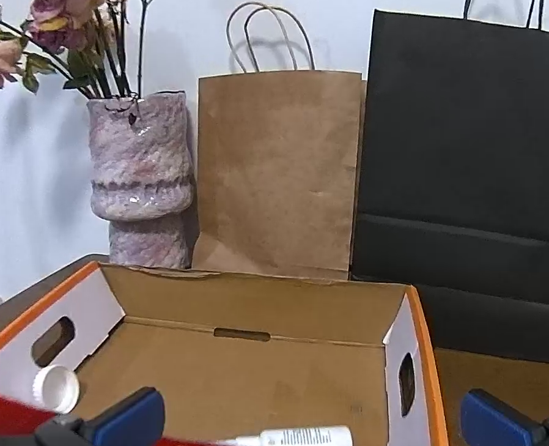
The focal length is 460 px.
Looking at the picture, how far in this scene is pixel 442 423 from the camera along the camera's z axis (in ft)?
0.74

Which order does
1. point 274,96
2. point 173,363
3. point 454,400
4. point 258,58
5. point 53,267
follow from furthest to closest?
point 53,267 → point 258,58 → point 274,96 → point 173,363 → point 454,400

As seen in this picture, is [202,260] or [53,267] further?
[53,267]

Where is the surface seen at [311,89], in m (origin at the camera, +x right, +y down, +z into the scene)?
(0.038, -0.145, 0.476)

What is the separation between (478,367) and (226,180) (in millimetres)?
349

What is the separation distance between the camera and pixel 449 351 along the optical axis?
424 mm

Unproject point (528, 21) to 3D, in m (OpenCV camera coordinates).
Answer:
(0.275, -0.238, 0.418)

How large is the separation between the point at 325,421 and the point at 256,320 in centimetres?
14.4

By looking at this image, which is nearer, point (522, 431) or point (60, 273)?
point (522, 431)

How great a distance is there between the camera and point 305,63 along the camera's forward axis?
528 mm

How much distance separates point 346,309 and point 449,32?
281 millimetres

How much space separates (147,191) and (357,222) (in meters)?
0.24

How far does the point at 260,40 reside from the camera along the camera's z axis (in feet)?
1.76

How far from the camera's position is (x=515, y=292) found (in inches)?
15.48

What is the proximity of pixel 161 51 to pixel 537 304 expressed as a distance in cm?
55.8

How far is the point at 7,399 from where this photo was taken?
239 mm

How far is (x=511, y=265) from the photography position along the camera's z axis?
0.39m

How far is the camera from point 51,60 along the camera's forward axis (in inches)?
20.60

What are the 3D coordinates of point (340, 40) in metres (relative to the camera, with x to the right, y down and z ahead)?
(0.073, -0.219, 0.505)

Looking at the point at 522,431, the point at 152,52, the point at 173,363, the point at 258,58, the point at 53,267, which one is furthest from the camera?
the point at 53,267

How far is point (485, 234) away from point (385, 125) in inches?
5.48

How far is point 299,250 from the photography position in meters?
0.50

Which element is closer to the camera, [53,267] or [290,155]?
[290,155]
